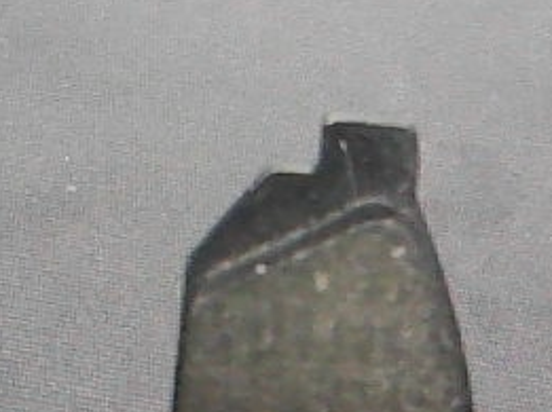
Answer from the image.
Can you tell how far the surface at x=163, y=222 is from the camera?
16.3 inches.

Can you tell how far the surface at x=89, y=172 is from the camera?
17.2 inches.

Estimate depth: the surface at x=17, y=277.
15.4 inches.

What's the camera depth reading for the surface at x=47, y=225?
16.3 inches.

The surface at x=314, y=184 is it farther from camera than the surface at x=453, y=53?
No.

Camera-to-surface at x=26, y=303 range?
15.0 inches.

